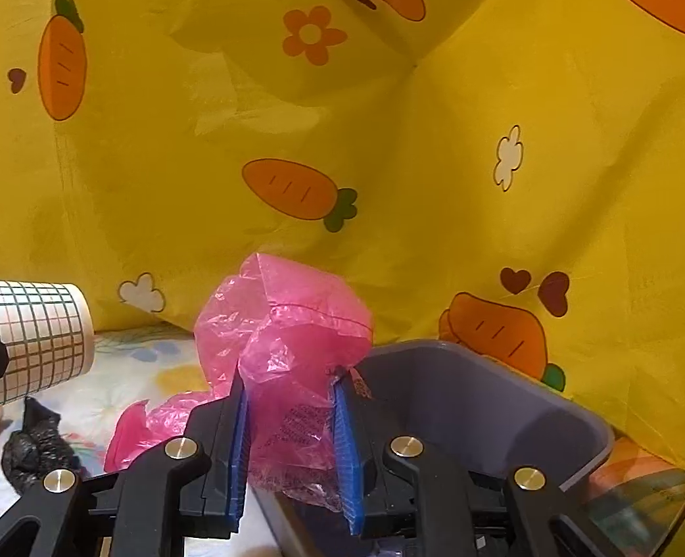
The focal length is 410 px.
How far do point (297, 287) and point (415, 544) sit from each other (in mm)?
78

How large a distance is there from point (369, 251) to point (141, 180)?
0.340 m

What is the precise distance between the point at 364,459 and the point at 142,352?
47.0 centimetres

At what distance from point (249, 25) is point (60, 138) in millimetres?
283

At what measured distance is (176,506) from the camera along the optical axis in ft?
0.203

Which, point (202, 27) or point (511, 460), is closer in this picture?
point (511, 460)

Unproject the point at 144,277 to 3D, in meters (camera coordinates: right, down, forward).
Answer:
(-0.245, -0.001, 0.462)

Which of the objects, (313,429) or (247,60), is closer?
(313,429)

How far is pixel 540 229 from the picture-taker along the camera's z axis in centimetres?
38.2

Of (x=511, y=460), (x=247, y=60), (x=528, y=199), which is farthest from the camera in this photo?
(x=247, y=60)

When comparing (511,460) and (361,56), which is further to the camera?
(361,56)

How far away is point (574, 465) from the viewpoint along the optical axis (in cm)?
25.6

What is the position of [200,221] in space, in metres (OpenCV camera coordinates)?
(-0.193, -0.078, 0.527)

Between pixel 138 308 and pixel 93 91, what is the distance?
0.947 feet

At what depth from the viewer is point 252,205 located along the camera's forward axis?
1.823 ft

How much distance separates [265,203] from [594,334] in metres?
0.450

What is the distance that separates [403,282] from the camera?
2.007 feet

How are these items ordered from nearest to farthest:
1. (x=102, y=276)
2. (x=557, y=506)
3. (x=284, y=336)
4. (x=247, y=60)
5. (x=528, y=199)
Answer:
(x=557, y=506), (x=284, y=336), (x=528, y=199), (x=102, y=276), (x=247, y=60)

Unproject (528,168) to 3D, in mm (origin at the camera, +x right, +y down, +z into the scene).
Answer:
(195, -112, 380)

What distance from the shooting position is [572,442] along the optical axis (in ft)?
0.863

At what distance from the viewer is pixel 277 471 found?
0.115m

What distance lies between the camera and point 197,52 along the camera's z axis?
481mm

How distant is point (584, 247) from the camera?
14.01 inches
